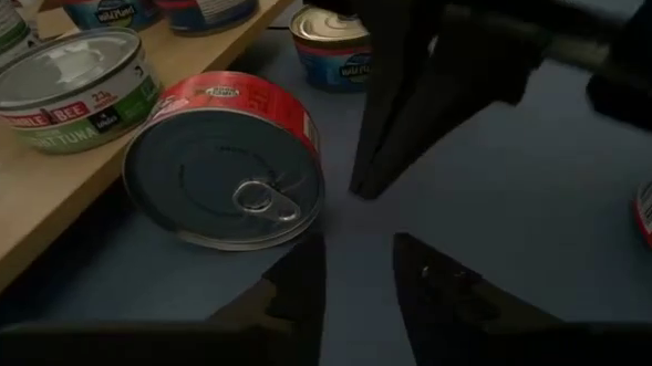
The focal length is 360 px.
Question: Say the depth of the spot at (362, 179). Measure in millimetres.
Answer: 148 mm.

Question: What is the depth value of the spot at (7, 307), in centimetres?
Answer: 18.7 cm.

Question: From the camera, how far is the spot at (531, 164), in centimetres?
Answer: 19.9 cm.

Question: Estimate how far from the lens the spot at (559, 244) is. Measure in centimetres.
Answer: 16.3 cm.

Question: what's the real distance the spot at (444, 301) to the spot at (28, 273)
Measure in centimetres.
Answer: 23.2 cm.

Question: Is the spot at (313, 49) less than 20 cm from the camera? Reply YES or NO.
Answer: NO.

